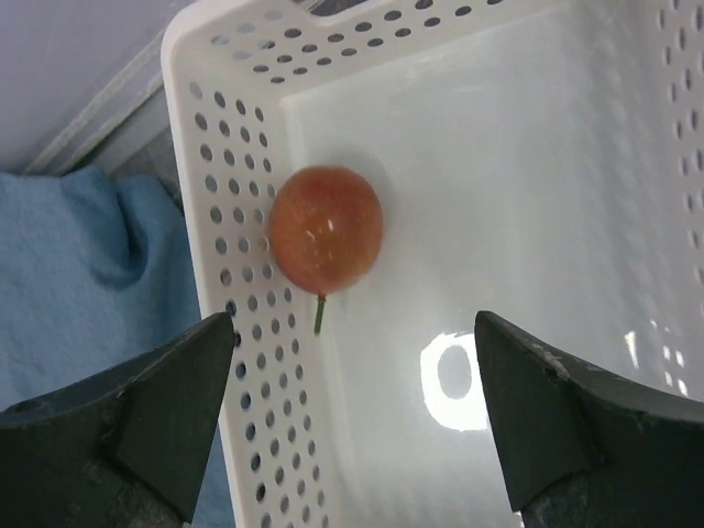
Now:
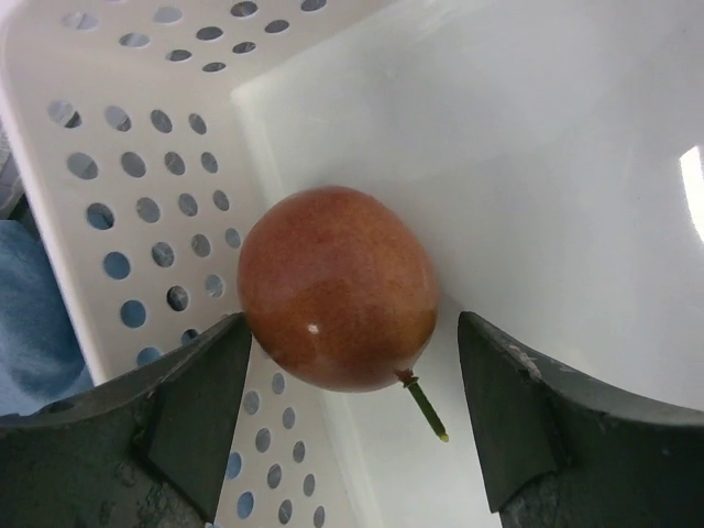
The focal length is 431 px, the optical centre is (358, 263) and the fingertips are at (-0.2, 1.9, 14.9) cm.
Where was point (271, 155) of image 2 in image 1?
[302, 143]
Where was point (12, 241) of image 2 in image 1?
[98, 180]
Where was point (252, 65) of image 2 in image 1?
[300, 83]
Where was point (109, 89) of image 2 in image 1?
[218, 81]
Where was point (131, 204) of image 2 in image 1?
[221, 150]
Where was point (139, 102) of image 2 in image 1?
[231, 93]
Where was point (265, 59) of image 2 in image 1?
[310, 81]
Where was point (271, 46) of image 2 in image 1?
[316, 73]
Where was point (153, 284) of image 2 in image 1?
[227, 201]
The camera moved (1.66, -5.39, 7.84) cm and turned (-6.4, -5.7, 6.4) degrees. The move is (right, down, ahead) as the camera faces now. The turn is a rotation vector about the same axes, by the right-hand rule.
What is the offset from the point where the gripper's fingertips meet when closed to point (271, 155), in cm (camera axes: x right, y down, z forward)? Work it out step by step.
In image 1: (302, 143)
Lens distortion: small
With the camera's turn undone = (302, 143) rotated by (6.4, 5.7, -6.4) degrees = (328, 96)
Shift in y = 96 - 155 = -59 px
Pixels from centre = 96 - 263 = -167 px
Depth = (focal length * move down - pixels from centre * move ahead) / shift = (431 * (-5.39) - (-167) * 7.84) / (-59) = (-2323.09 - (-1309.28)) / (-59) = -1013.81 / (-59) = 17.2 cm
Right of the camera = (x - centre x) * depth / focal length = (271 - 358) * 17.2 / 431 = -3.5 cm
Down from the camera = (y - centre y) * depth / focal length = (155 - 263) * 17.2 / 431 = -4.3 cm
Offset = (right, down, depth) - fingertips = (-3.5, -4.3, 17.2) - (-0.2, 1.9, 14.9) = (-3.3, -6.2, 2.3) cm
Between the fingers? no
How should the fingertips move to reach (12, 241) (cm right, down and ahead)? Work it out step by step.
In image 1: (98, 180)
Lens distortion: small
With the camera's turn undone = (98, 180) rotated by (6.4, 5.7, -6.4) degrees = (138, 161)
Shift in x = 138 - 12 = 126 px
Pixels from centre = 138 - 358 = -220 px
Depth = (focal length * move right - pixels from centre * move ahead) / shift = (431 * 1.66 - (-220) * 7.84) / 126 = (715.46 - (-1724.8)) / 126 = 2440.26 / 126 = 19.4 cm
Right of the camera ~ -15.8 cm
Down from the camera ~ -1.0 cm
Offset = (right, down, depth) - fingertips = (-15.8, -1.0, 19.4) - (-0.2, 1.9, 14.9) = (-15.6, -2.9, 4.5) cm
Between the fingers? no
